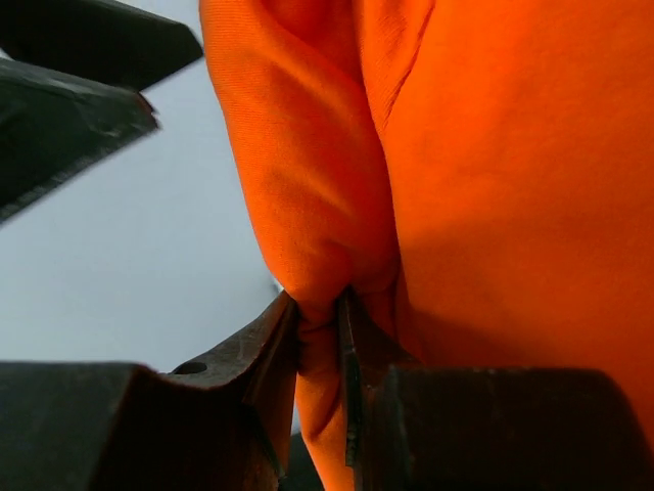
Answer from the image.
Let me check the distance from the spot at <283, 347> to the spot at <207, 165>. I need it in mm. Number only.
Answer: 498
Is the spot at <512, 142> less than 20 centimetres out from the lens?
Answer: yes
